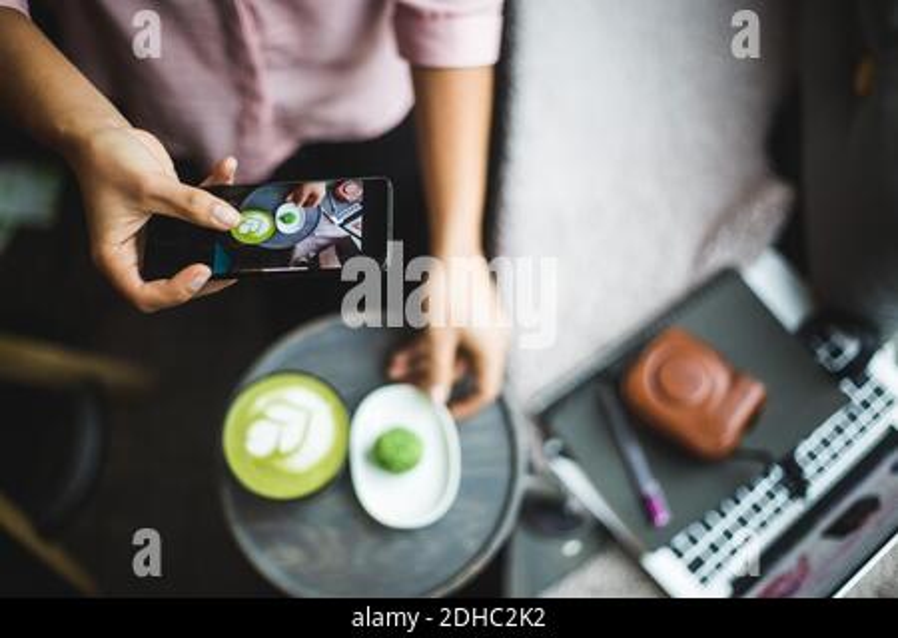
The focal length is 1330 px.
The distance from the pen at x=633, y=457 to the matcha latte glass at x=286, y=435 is 28 centimetres.
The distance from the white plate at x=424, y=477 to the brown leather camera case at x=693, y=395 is 22 centimetres.
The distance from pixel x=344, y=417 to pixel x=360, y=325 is 8 centimetres.
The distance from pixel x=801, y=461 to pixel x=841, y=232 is 19 centimetres.
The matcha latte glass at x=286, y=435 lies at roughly 106 centimetres from the camera.
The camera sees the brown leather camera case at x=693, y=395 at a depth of 104 centimetres.
